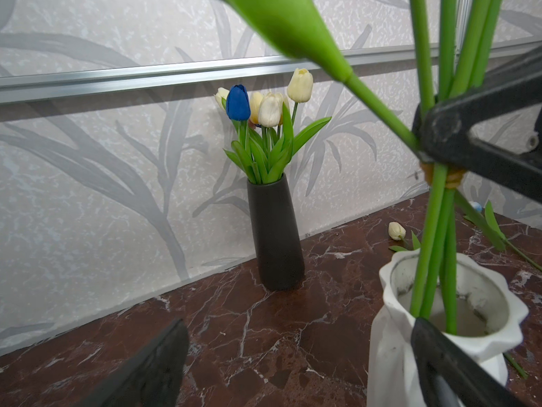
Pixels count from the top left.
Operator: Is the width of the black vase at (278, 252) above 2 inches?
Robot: yes
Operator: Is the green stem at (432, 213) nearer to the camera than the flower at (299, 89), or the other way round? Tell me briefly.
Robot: The green stem is the nearer one.
